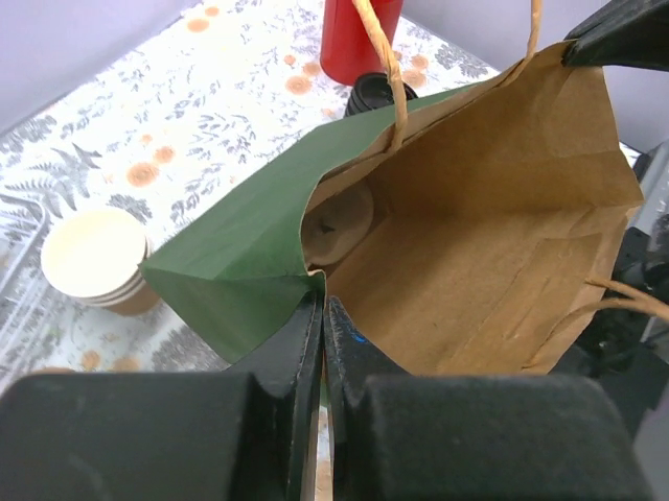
distance from camera to point (585, 193) = 0.253 m
larger camera distance point (584, 343) or point (172, 481) = point (584, 343)
point (465, 60) z distance from camera = 0.670 m
